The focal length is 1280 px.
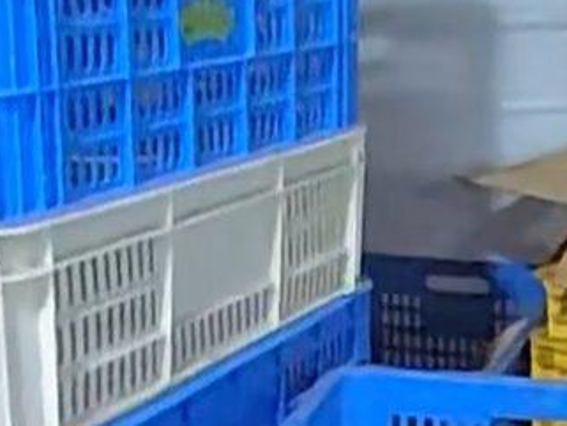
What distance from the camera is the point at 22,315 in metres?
0.874

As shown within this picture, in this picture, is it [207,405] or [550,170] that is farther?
[550,170]

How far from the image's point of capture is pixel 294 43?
1162 millimetres

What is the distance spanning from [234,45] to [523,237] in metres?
1.143

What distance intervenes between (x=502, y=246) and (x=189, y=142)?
3.891 ft

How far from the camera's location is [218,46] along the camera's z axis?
41.07 inches

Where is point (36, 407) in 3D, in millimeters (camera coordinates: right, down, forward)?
(-175, 137, 904)

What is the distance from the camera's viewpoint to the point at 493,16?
6.855 ft

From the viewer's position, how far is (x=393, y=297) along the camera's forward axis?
218.0 cm

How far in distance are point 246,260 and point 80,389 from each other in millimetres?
228

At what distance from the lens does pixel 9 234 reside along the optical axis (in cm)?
84.8

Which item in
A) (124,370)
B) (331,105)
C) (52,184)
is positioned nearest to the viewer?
(52,184)

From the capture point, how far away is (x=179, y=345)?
3.460 ft

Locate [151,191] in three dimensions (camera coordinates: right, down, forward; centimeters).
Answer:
(-10.2, -1.6, 98.2)

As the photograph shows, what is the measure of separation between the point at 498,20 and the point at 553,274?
19.20 inches

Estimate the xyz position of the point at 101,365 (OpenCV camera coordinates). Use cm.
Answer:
(-13.8, 11.5, 96.8)

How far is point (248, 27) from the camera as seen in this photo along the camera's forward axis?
1.088m

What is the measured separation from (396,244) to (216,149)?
3.724 feet

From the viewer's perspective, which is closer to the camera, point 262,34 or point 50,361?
point 50,361

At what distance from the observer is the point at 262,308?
1.174 meters

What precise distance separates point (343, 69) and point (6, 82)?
0.482 metres

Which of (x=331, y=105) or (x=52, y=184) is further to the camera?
(x=331, y=105)

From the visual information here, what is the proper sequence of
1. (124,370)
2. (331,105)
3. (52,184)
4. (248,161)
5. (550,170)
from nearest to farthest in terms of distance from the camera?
(52,184) → (124,370) → (248,161) → (331,105) → (550,170)
